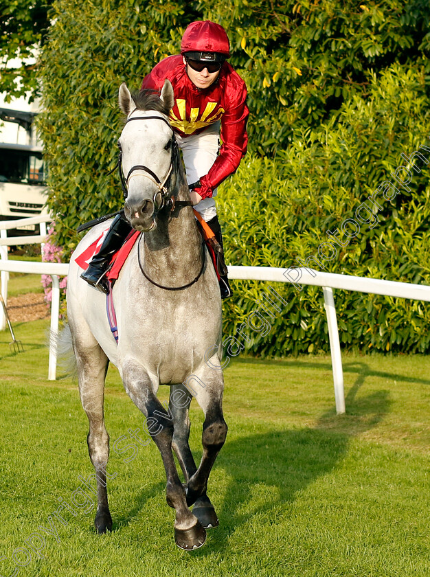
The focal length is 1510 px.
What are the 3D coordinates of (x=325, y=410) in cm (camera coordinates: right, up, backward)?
(106, -116, -1439)

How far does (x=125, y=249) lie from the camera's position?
8586 mm

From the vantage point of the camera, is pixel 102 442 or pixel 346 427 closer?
pixel 102 442

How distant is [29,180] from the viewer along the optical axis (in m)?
52.1

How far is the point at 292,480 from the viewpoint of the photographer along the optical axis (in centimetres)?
1033

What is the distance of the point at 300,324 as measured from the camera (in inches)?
711

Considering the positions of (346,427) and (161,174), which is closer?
(161,174)

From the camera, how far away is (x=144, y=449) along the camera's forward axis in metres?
11.9

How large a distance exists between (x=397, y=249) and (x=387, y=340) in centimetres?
122

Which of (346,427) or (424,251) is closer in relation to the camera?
(346,427)

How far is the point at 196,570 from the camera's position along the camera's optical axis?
7.53m

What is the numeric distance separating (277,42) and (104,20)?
143 inches

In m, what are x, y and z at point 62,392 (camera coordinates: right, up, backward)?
(-1.59, -1.09, -15.79)

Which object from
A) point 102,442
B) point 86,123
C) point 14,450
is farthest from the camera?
point 86,123

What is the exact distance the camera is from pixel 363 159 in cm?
1716

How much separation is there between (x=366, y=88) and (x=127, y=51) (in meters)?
3.90

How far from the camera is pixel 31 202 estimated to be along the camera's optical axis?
1996 inches

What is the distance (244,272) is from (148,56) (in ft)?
23.7

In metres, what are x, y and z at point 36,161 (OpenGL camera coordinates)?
(-6.21, 4.44, -52.66)

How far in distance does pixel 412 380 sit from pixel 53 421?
436cm

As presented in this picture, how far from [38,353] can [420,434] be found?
9414mm

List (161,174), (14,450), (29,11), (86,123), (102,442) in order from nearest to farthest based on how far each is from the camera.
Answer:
(161,174) < (102,442) < (14,450) < (86,123) < (29,11)

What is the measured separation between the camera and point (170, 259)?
7.66 metres
